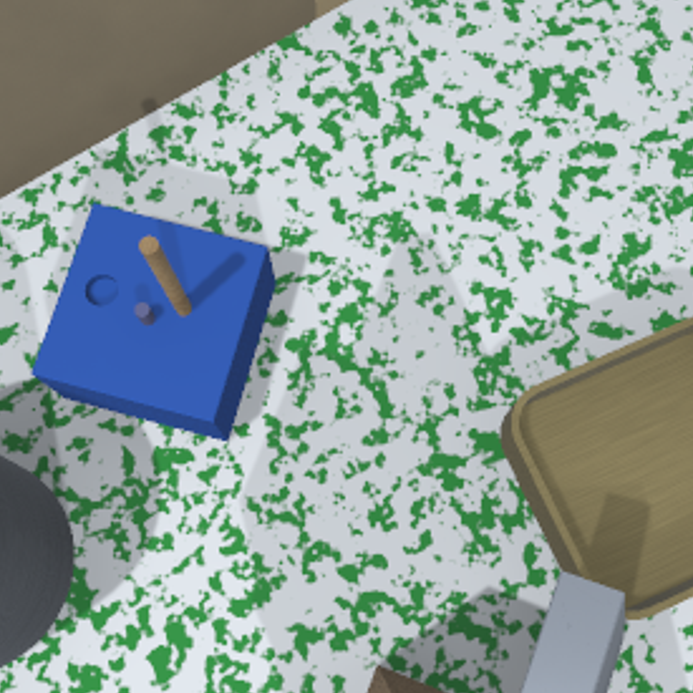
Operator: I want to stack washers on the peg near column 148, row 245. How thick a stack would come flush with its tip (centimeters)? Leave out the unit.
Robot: 6.0
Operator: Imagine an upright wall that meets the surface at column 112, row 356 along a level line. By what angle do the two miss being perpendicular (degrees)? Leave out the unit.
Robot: 0
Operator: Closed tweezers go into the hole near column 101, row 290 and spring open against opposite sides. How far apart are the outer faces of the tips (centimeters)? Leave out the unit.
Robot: 1.3
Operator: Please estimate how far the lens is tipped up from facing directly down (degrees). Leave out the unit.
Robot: 17
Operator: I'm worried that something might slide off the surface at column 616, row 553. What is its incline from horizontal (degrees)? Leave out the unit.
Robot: 0
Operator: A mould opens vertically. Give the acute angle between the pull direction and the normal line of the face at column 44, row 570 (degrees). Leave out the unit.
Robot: 88
